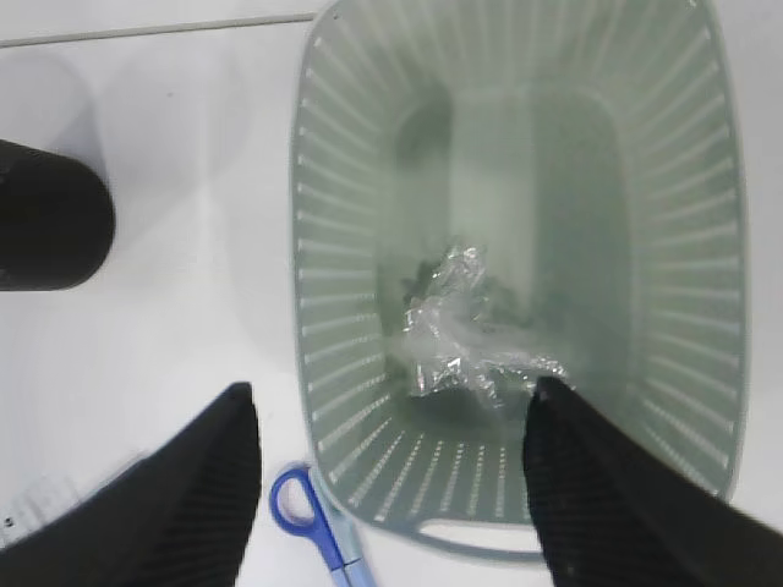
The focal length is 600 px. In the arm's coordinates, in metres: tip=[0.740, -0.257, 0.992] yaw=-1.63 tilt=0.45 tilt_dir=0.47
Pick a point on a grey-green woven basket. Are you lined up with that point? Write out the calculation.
Grey-green woven basket: at (332, 245)
Where the gripper would land: (465, 309)
Offset right in the picture ≈ -0.056 m
Offset up in the picture ≈ 0.031 m
Picture right, in the arm's axes = (cos(yaw), sin(yaw)) = (cos(-1.63), sin(-1.63)) = (-0.059, -0.998)
Picture up, in the arm's axes = (-sin(yaw), cos(yaw)) = (0.998, -0.059)
Move = offset right · picture right + offset up · picture up = -0.056 · (-0.059, -0.998) + 0.031 · (0.998, -0.059) = (0.034, 0.054) m
Goal = tip + move = (0.740, -0.257) + (0.034, 0.054) = (0.774, -0.203) m
Distance to move = √(0.034² + 0.054²) = 0.064 m
Lined up (within 0.02 m)? 0.064 ≥ 0.02, so no
